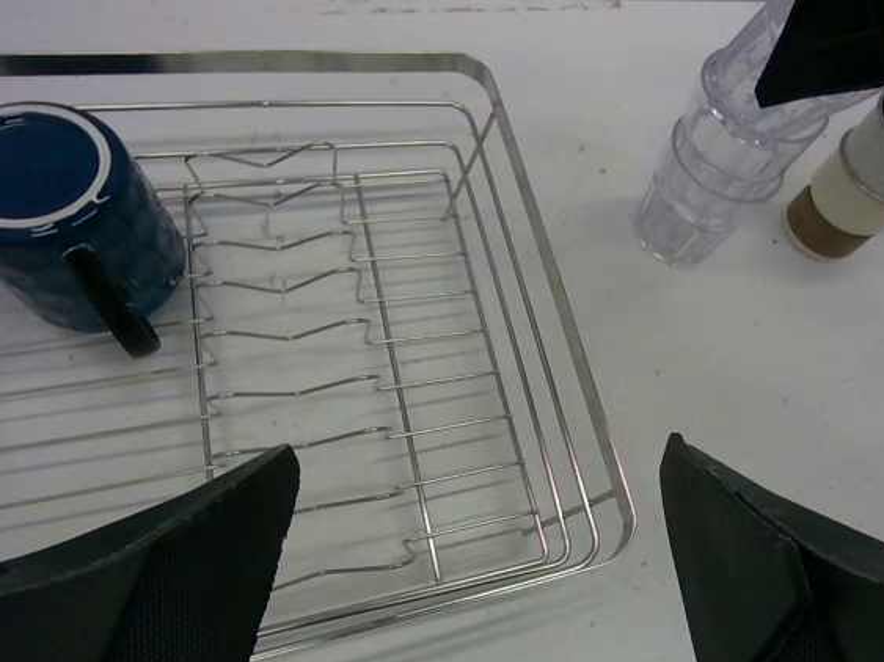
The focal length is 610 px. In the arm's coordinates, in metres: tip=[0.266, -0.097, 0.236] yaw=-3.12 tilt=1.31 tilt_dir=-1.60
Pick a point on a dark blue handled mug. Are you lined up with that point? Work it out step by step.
Dark blue handled mug: at (91, 250)
Going straight down, the gripper lands at: (418, 595)
Gap right in the picture ≈ -0.165 m
Gap up in the picture ≈ 0.136 m
Picture right, in the arm's axes = (cos(yaw), sin(yaw)) = (cos(-3.12), sin(-3.12)) = (-1.000, -0.022)
Picture up, in the arm's axes = (-sin(yaw), cos(yaw)) = (0.022, -1.000)
Move = gap right × picture right + gap up × picture up = -0.165 × (-1.000, -0.022) + 0.136 × (0.022, -1.000) = (0.168, -0.132) m
Target = tip + move = (0.266, -0.097) + (0.168, -0.132) = (0.434, -0.229) m
Length of the move = √(0.168² + (-0.132)²) = 0.214 m
Lined up (within 0.02 m)? 0.214 ≥ 0.02, so no
